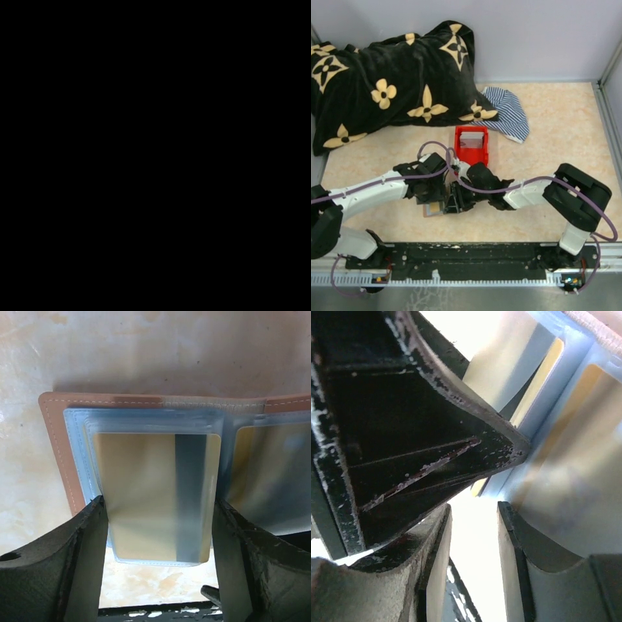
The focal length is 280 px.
Question: From the camera, how far is the point at column 365, row 514, in cm?
Answer: About 9 cm

Question: Check whether the point at column 504, row 362 lies at a greater depth than the point at column 578, row 375. Write 1 for yes and 0 for no.
Answer: 1

Question: Could you estimate how far the point at column 413, row 486 is from the camera, in cm?
Answer: About 10 cm

Question: Which sits closer to the camera, the point at column 435, row 453 or the point at column 462, row 596, in this frame?
Answer: The point at column 435, row 453

Question: What is the true 3D distance from the point at column 462, row 596 to the point at column 365, row 514, in cm?
Answer: About 16 cm

Question: What's the distance to the point at column 538, row 556 from the camera position, in cm?
Answer: About 8 cm

Question: Measure the point at column 413, row 486 to the point at column 435, row 453, straight line. Report lengths in cm.
Answer: About 2 cm

